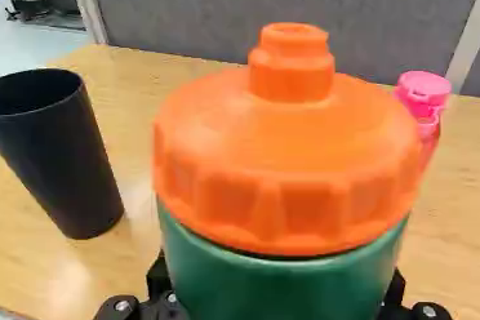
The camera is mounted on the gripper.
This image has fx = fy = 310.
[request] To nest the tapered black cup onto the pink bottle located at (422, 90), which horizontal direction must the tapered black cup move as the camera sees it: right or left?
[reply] right
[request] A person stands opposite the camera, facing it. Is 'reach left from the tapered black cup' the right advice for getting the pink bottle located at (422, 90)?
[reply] yes
